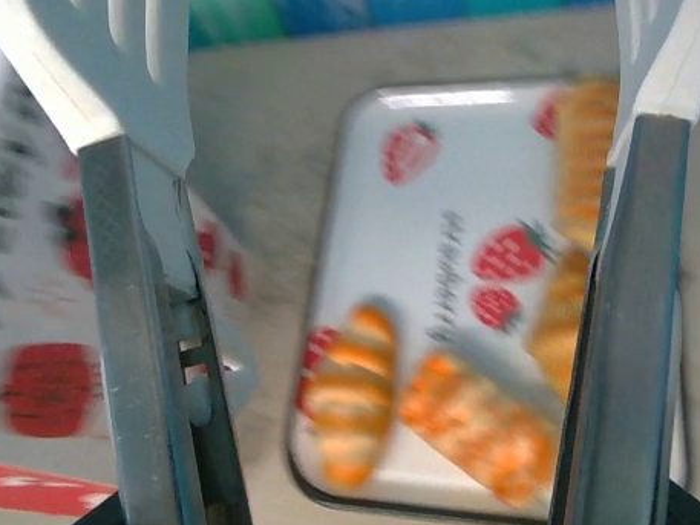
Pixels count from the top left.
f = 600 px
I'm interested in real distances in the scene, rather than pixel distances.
For the log: distance between the spot at pixel (353, 505) and the spot at pixel (258, 208)?
Close to 27.1 cm.
How far apart are the spot at pixel (602, 121) and the spot at pixel (523, 316) in real space, point to point?
Looks like 15.8 cm.
What is the distance between the camera and the spot at pixel (636, 114)?
The camera is 6.7 cm from the spot at pixel (636, 114).
Checking: how far is the spot at pixel (647, 381) from my camera right now?
6.0 cm, roughly.
Which of the spot at pixel (602, 121) and the spot at pixel (258, 208) is at the greater distance from the camera?
I think the spot at pixel (258, 208).
Which is at a greater distance from the camera, the spot at pixel (353, 505) or the spot at pixel (627, 332)?
The spot at pixel (353, 505) is the more distant one.
The spot at pixel (523, 316) is how far from the camera?
The spot at pixel (523, 316) sits about 43.4 cm away.
